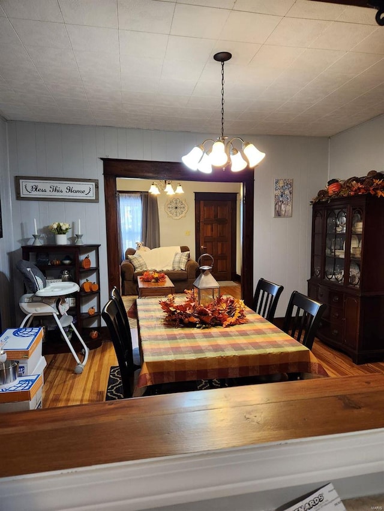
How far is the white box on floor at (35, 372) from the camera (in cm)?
197.1
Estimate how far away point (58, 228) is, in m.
3.453
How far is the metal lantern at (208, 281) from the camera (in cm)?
215.8
